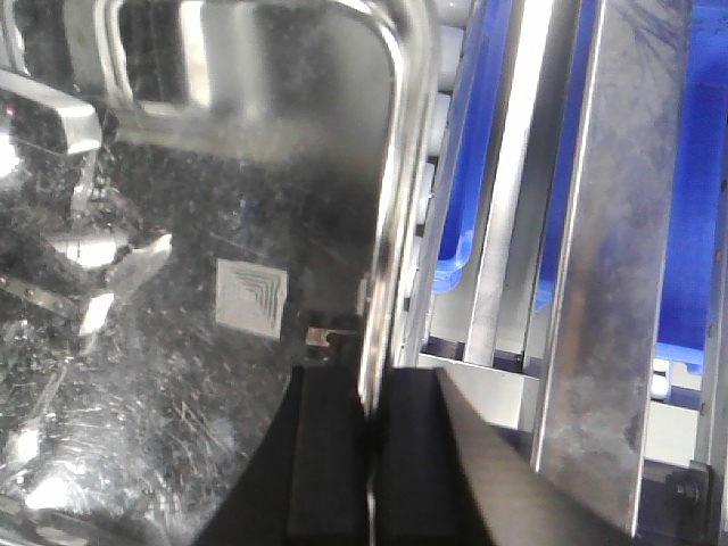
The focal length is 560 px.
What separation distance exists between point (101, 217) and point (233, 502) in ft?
0.386

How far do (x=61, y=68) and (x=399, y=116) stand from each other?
0.098m

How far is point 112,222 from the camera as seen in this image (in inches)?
6.44

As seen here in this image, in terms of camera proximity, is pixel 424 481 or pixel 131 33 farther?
pixel 131 33

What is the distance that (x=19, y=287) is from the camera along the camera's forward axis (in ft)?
0.601

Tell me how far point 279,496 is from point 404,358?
176mm

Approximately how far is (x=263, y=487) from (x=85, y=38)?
0.425 feet

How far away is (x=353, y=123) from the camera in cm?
13.0

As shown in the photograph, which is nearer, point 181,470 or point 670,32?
point 181,470

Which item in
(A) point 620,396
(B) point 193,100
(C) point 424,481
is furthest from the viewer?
(A) point 620,396

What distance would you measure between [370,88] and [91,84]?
0.080 metres

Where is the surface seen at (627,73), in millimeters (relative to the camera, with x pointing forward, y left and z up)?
(212, -99, 67)

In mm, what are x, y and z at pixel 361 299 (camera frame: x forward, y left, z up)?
(133, 0, -11)

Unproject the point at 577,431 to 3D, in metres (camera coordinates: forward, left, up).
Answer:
(0.186, -0.070, -0.059)

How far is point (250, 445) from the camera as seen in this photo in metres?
0.158

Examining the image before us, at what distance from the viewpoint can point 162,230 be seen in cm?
15.6

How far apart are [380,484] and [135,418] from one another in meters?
0.111

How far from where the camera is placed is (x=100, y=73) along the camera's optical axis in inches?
5.97

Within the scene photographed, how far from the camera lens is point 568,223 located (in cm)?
20.7

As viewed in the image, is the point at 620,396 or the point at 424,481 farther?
the point at 620,396

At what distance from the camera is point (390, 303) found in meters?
0.126

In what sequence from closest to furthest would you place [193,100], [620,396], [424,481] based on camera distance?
1. [424,481]
2. [193,100]
3. [620,396]

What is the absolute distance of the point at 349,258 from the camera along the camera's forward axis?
0.445 feet
